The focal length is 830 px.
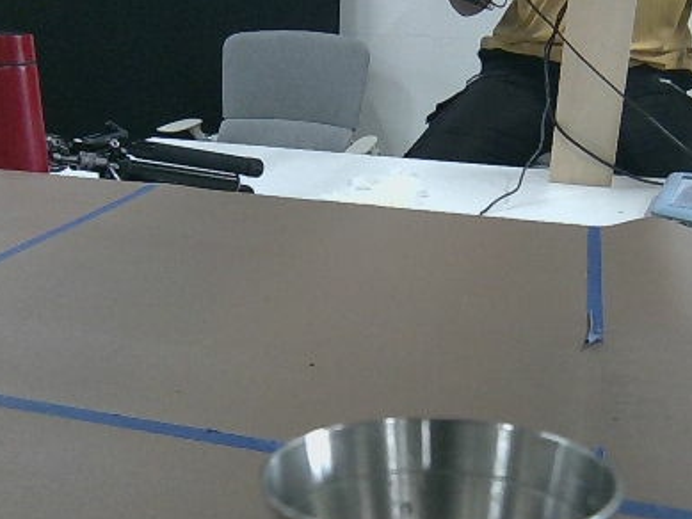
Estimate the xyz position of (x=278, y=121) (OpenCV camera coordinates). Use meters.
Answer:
(-0.193, -0.393, 2.400)

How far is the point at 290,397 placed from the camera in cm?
40.1

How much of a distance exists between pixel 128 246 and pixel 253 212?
126 millimetres

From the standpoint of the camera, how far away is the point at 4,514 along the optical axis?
309mm

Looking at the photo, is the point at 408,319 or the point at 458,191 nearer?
the point at 408,319

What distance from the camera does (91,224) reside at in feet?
2.170

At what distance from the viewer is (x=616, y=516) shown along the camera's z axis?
12.38 inches

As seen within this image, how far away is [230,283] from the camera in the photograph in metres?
0.544

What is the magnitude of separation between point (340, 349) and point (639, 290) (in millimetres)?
223

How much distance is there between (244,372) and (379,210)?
1.053 ft

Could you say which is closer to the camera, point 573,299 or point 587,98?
point 573,299

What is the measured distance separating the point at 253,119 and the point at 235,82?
0.379 feet

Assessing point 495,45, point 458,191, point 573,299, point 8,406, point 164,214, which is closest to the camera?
point 8,406

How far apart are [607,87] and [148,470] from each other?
1.053 metres

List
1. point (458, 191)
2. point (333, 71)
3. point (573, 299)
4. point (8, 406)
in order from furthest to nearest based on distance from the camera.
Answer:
point (333, 71), point (458, 191), point (573, 299), point (8, 406)

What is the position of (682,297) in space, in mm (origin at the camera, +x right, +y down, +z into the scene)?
(220, 25, 536)

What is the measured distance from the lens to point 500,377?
1.393 ft

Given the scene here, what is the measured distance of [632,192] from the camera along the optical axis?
1.230 meters

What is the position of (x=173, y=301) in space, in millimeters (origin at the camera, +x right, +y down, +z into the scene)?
(-107, 26, 515)

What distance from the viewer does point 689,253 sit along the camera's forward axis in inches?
24.45

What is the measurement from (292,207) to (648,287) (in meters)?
0.311

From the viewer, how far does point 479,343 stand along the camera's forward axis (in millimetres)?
465
